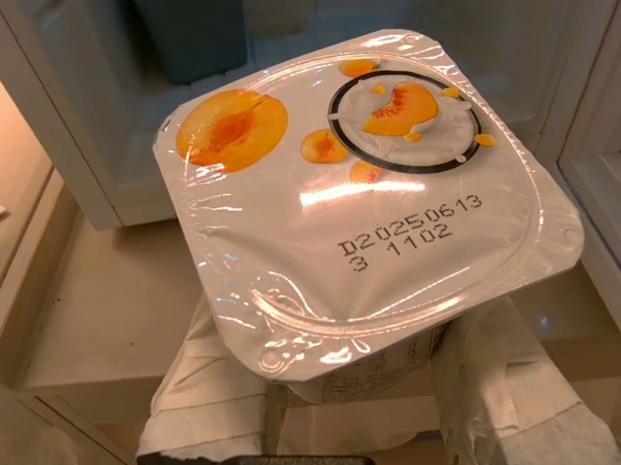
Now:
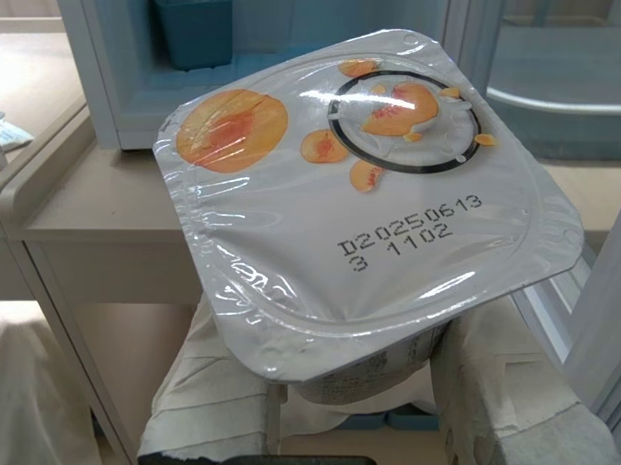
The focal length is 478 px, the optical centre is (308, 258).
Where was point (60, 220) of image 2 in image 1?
[64, 367]
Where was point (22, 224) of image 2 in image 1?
[16, 381]
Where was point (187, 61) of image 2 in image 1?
[187, 72]
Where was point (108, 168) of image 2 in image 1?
[109, 254]
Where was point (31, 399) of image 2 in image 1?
[72, 463]
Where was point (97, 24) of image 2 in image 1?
[54, 78]
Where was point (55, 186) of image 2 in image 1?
[46, 297]
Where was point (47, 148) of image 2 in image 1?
[23, 245]
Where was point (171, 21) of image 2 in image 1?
[157, 21]
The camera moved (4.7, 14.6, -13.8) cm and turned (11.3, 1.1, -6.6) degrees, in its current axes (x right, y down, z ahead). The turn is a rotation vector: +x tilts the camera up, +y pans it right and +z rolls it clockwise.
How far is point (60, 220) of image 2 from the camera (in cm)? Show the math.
Same point in image 1: (64, 367)
Lens distortion: small
With the camera's turn undone = (64, 367) rotated by (-11.3, -1.1, 6.6) degrees = (19, 441)
Shift in y = 441 - 220 = 221 px
Pixels from centre = 441 - 258 = 183 px
Depth = (focal length * move down - pixels from centre * move ahead) / shift = (478 * 14.6 - 183 * (-13.8)) / 221 = (6978.8 - (-2525.4)) / 221 = 9504.2 / 221 = 43.0 cm
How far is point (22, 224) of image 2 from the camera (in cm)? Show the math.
Same point in image 1: (16, 381)
Lens distortion: small
With the camera's turn undone = (16, 381) rotated by (-11.3, -1.1, 6.6) degrees = (-36, 451)
Shift in y = 451 - 224 = 227 px
Pixels from centre = 451 - 258 = 193 px
Depth = (focal length * move down - pixels from centre * move ahead) / shift = (478 * 14.6 - 193 * (-13.8)) / 227 = (6978.8 - (-2663.4)) / 227 = 9642.2 / 227 = 42.5 cm
